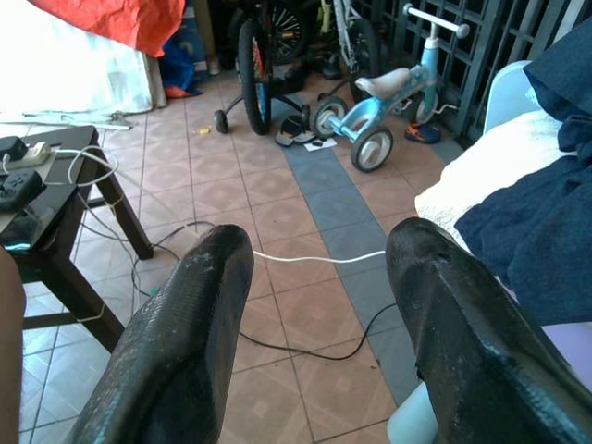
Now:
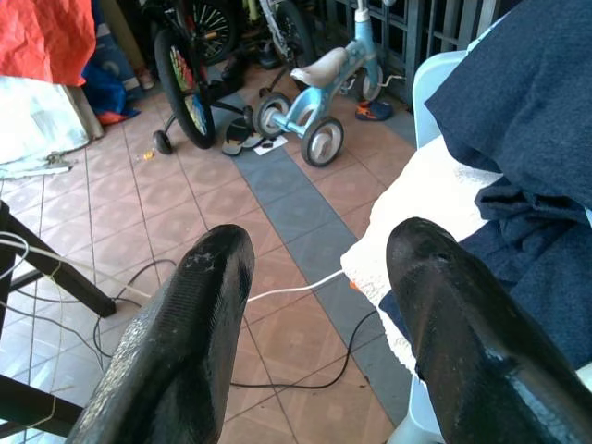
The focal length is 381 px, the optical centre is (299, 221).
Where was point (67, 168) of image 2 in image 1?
[128, 128]
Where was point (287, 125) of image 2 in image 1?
[341, 128]
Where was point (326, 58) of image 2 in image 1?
[391, 74]
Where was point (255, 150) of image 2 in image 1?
[305, 146]
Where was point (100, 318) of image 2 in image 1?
[138, 260]
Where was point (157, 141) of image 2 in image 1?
[217, 119]
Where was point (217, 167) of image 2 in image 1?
[267, 154]
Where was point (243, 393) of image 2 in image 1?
[260, 350]
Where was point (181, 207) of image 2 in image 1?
[228, 181]
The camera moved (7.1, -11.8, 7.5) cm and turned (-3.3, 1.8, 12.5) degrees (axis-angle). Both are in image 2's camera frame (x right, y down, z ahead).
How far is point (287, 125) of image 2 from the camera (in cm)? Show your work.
Match in image 1: (341, 128)
Lens distortion: small
Corrected for the turn = (341, 128) rotated by (3.3, -1.8, -12.5) degrees = (306, 99)
Parallax in y = 99 - 125 = -26 px
Pixels from centre = 99 - 221 = -122 px
Depth = (focal length * move down - pixels from centre * move ahead) / parallax = (381 * (-11.8) - (-122) * 7.5) / (-26) = (-4495.8 - (-915)) / (-26) = -3580.8 / (-26) = 137.7 cm
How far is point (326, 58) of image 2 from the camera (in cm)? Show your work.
Match in image 1: (391, 74)
Lens distortion: small
Corrected for the turn = (391, 74) rotated by (3.3, -1.8, -12.5) degrees = (344, 34)
Parallax in y = 34 - 58 = -24 px
Pixels from centre = 34 - 221 = -187 px
Depth = (focal length * move down - pixels from centre * move ahead) / parallax = (381 * (-11.8) - (-187) * 7.5) / (-24) = (-4495.8 - (-1402.5)) / (-24) = -3093.3 / (-24) = 128.9 cm
